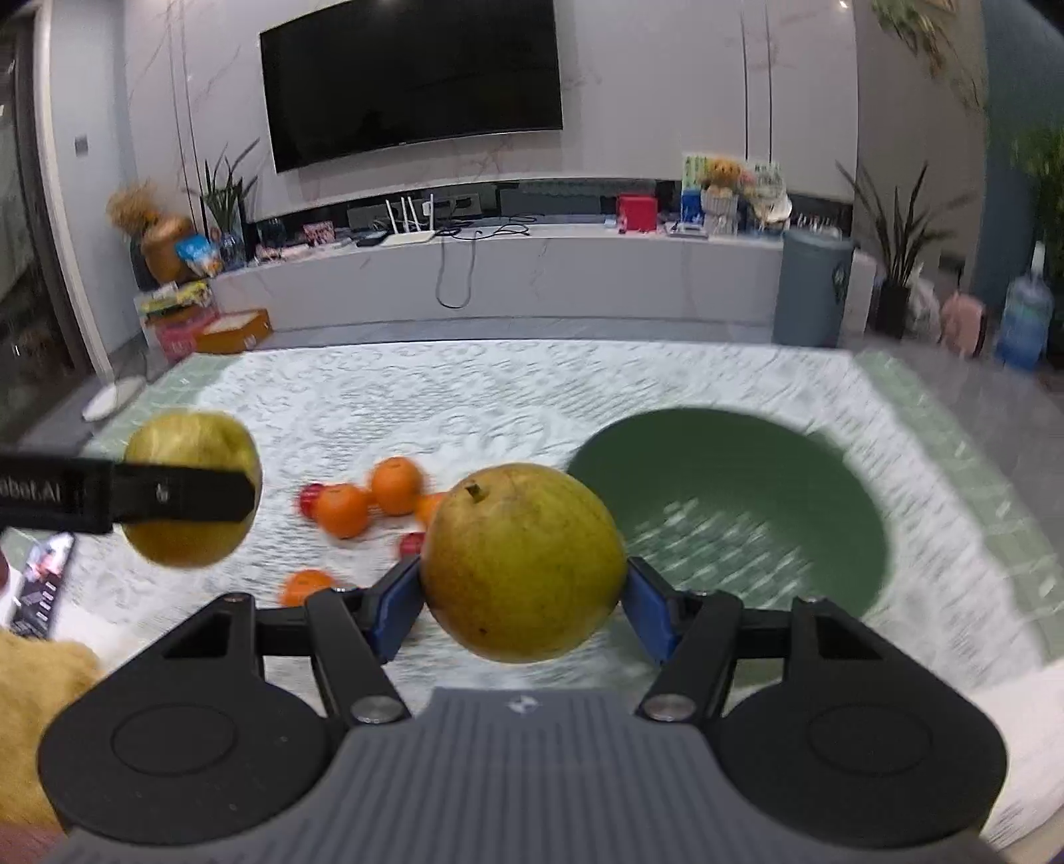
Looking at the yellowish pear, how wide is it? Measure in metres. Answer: I'd put it at 0.052 m.
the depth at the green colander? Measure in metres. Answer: That's 0.326 m.
